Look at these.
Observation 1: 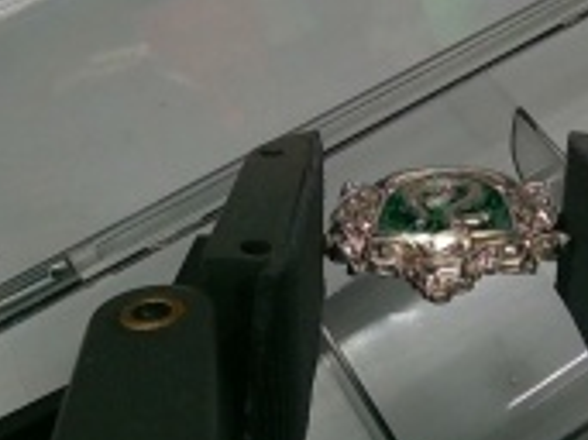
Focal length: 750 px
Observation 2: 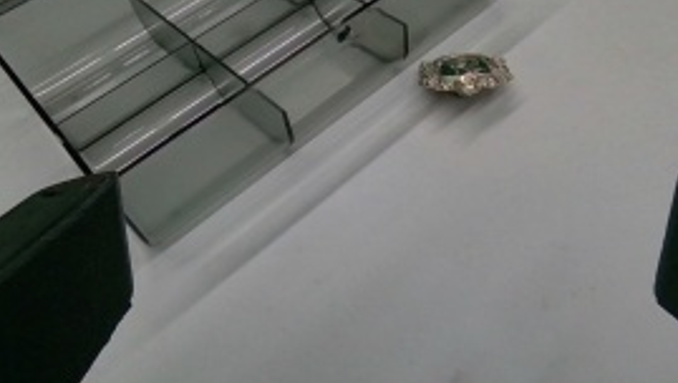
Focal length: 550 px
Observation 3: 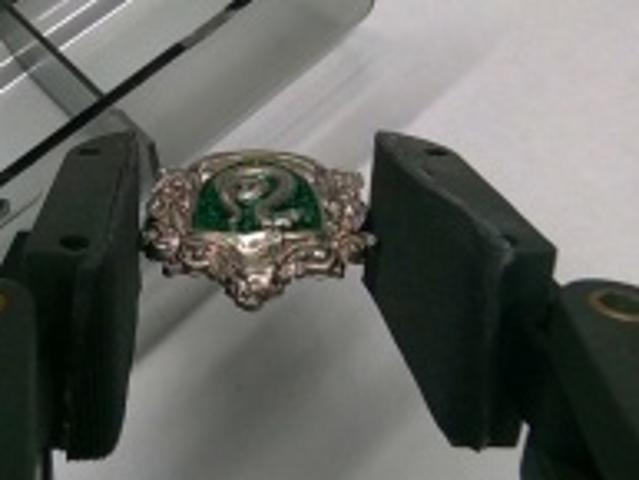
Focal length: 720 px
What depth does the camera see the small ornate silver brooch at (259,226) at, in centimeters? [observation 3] The distance from the camera to the small ornate silver brooch at (259,226) comes out to 9.4 cm.
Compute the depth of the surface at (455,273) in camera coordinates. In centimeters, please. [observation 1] The surface at (455,273) lies at roughly 9.0 cm from the camera.
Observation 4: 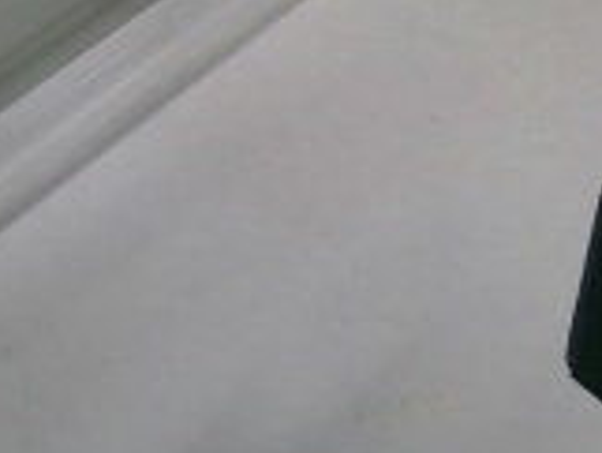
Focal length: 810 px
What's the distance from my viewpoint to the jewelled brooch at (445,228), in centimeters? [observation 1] The jewelled brooch at (445,228) is at a depth of 9.3 cm.
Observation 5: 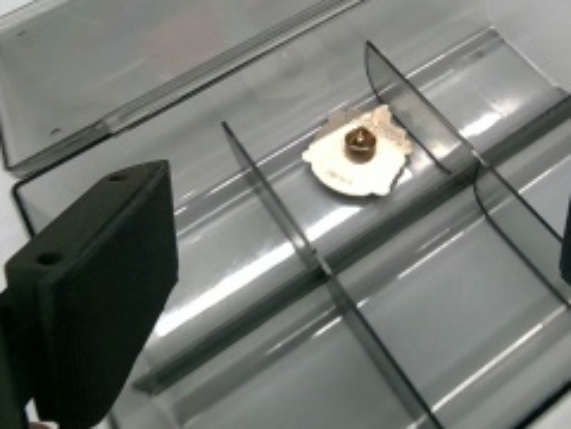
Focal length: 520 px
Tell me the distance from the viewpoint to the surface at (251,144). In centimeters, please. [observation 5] The range from the camera to the surface at (251,144) is 19.3 cm.
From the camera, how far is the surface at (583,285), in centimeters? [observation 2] Measured from the camera, the surface at (583,285) is 16.1 cm away.
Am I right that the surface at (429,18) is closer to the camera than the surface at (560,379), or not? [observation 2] Nope.
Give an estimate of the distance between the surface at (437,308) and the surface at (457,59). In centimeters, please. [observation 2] The real-world distance between the surface at (437,308) and the surface at (457,59) is approximately 10.2 cm.
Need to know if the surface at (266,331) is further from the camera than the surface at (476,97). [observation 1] Nope.
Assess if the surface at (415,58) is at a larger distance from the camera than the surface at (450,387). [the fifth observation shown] Yep.
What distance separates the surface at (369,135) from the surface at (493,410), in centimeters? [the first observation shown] Between the surface at (369,135) and the surface at (493,410), the distance is 5.9 cm.
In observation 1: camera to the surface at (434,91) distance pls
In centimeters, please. The picture puts the surface at (434,91) at a depth of 13.9 cm.
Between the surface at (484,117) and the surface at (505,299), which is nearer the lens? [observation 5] Of the surface at (505,299) and the surface at (484,117), the camera is closer to the surface at (505,299).
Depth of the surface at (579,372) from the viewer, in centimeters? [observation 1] Seen from the camera, the surface at (579,372) lies at a depth of 14.5 cm.
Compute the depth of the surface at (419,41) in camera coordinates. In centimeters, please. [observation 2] The z-distance from the camera to the surface at (419,41) is 21.8 cm.
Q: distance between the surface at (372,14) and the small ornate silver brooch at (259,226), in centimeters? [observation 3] The distance from the surface at (372,14) to the small ornate silver brooch at (259,226) is 9.3 cm.
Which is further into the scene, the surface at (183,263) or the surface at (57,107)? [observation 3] Given the surface at (183,263) and the surface at (57,107), the farther one from the lens is the surface at (57,107).
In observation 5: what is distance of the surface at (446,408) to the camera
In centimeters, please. The distance from the camera to the surface at (446,408) comes out to 14.8 cm.
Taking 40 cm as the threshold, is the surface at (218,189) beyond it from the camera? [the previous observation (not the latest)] Nope.
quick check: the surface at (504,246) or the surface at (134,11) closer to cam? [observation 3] Looking at the surface at (504,246) and the surface at (134,11), what sits nearer the lens is the surface at (504,246).
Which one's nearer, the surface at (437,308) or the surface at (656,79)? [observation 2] Of the surface at (437,308) and the surface at (656,79), the camera is closer to the surface at (437,308).
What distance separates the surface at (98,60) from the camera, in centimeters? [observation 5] In camera coordinates, the surface at (98,60) has a depth of 22.1 cm.
